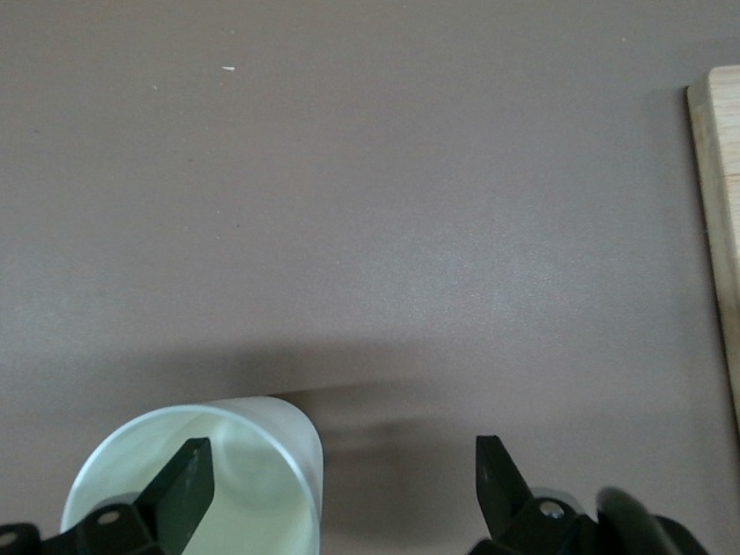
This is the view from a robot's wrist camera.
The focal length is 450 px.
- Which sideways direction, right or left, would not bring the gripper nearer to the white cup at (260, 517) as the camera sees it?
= right
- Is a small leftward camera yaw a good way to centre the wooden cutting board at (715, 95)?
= no
